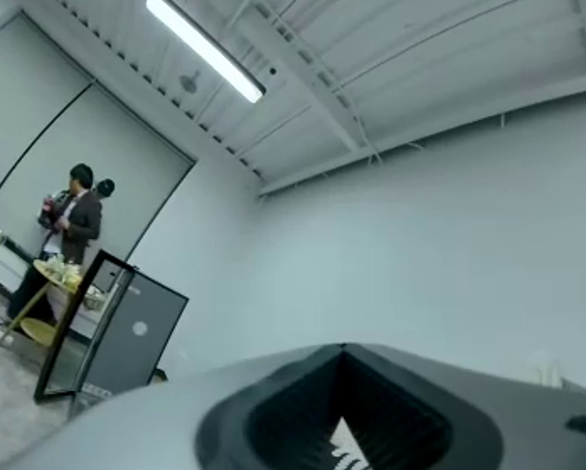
Looking through the camera, the point at x=154, y=132 is about 2.50 metres away.
Looking through the camera, the point at x=165, y=150 is about 2.57 metres away.
Looking through the camera, the point at x=344, y=199 is about 1.88 metres away.
Looking through the camera, the point at x=169, y=122 is about 2.46 metres away.
Looking through the camera, the point at x=206, y=192 is about 2.71 metres away.
Looking through the camera, the point at x=403, y=336 is about 1.02 metres away.
Along the camera's viewing axis, the point at x=519, y=251 is 0.80 metres out.
